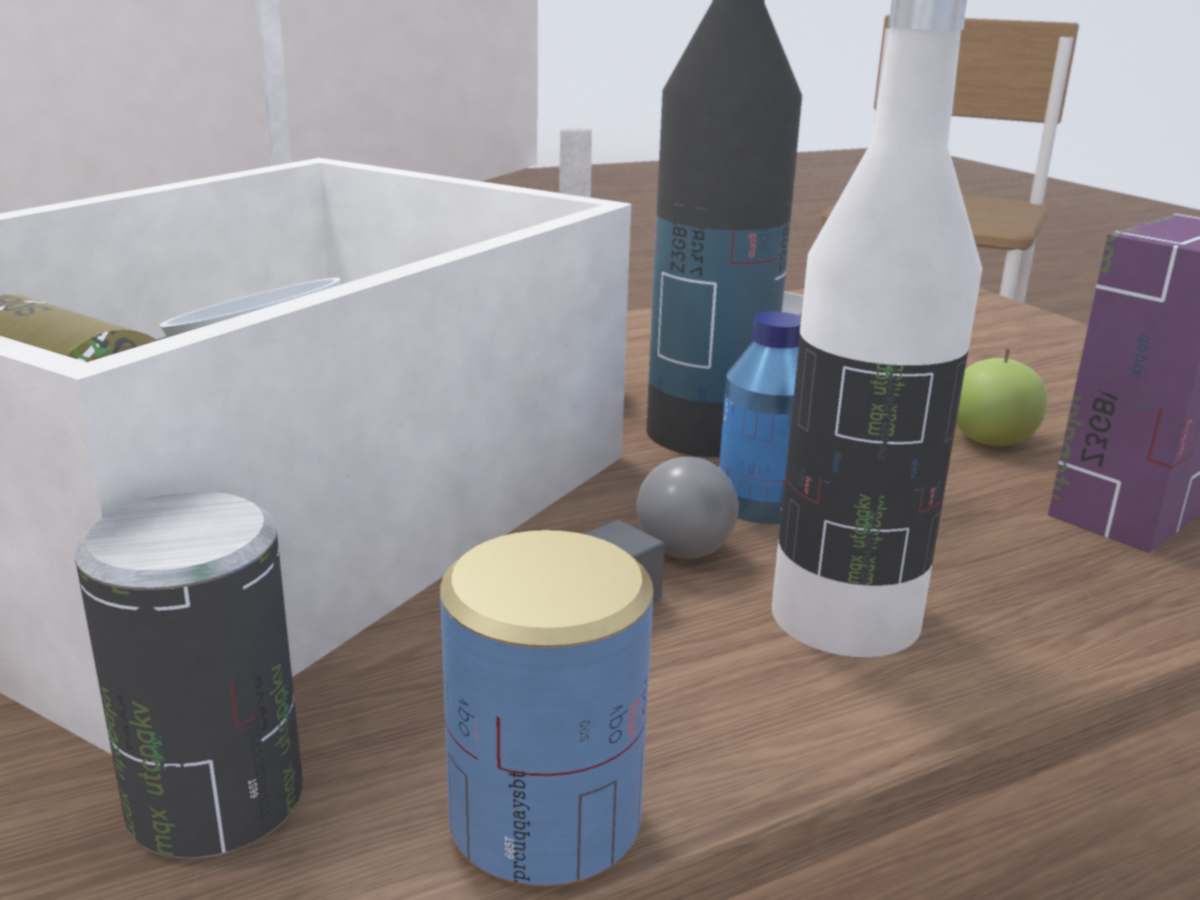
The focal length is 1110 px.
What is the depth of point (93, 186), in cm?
319.0
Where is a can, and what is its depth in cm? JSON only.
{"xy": [193, 670], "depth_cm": 37.1}
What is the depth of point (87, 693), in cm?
45.2
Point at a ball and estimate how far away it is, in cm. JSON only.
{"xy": [688, 507], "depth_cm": 58.9}
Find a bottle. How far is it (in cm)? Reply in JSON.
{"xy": [881, 363], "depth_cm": 47.8}
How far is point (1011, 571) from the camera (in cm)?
61.8
